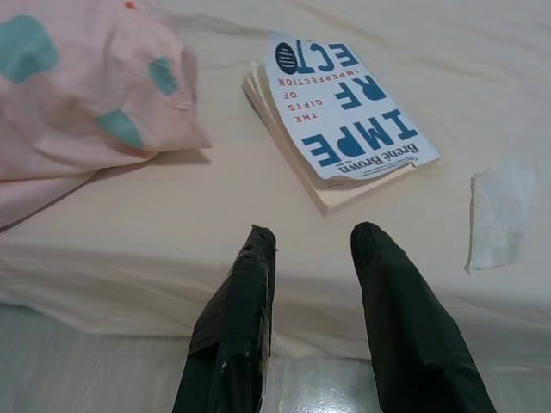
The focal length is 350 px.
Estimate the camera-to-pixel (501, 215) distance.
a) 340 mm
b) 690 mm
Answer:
a) 340 mm
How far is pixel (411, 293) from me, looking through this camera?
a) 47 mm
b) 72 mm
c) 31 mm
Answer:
b) 72 mm
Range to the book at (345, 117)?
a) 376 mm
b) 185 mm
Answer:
a) 376 mm
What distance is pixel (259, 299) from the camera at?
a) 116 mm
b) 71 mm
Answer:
b) 71 mm
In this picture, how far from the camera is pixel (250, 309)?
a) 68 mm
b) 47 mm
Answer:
a) 68 mm
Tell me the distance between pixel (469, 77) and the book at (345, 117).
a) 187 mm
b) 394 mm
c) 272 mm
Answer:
a) 187 mm
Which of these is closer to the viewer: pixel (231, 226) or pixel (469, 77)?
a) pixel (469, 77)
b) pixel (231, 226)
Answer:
b) pixel (231, 226)
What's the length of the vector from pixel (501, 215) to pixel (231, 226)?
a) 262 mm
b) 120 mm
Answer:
a) 262 mm
